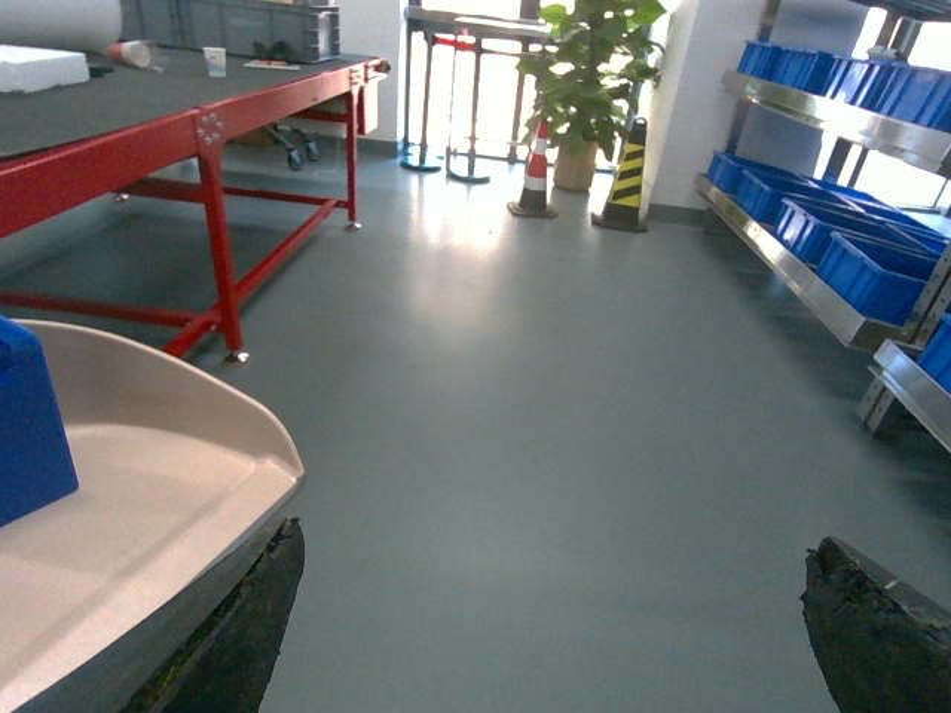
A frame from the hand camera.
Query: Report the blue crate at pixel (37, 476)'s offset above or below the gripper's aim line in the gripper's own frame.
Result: down 95mm
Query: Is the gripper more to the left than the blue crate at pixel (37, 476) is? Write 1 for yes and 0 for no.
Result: 0
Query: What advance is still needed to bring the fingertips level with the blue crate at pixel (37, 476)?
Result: 115mm
